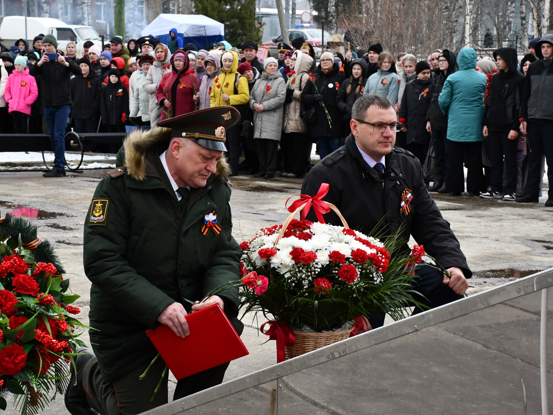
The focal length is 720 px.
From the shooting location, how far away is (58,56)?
40.4 ft

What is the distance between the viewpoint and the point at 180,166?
3.14 metres

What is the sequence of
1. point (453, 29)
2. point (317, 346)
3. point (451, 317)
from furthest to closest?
point (453, 29)
point (317, 346)
point (451, 317)

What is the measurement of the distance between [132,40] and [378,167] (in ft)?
53.2

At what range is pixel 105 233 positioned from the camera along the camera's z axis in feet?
9.82

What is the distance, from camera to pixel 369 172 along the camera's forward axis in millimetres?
3857

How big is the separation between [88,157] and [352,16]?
15.8m

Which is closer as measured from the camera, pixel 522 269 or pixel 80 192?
pixel 522 269

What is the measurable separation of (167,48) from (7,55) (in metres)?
4.54

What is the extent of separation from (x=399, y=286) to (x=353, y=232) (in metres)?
0.31

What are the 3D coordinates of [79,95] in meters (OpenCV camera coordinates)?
(-4.41, -2.49, 16.24)

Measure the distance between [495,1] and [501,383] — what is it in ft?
96.7

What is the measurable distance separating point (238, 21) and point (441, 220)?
2862 cm

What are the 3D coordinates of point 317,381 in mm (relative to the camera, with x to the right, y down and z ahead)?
(117, 491, 2035)

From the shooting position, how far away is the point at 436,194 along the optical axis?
1153cm

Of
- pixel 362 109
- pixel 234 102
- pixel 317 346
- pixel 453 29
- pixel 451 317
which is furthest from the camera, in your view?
pixel 453 29

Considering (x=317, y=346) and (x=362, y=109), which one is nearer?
(x=317, y=346)

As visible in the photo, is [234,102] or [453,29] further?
[453,29]

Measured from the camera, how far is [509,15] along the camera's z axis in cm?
3096

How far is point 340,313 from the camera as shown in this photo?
2955mm

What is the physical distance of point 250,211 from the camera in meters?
9.38

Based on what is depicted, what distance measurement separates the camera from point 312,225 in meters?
3.23

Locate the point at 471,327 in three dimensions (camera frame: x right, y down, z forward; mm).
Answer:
(514, 315, 1891)
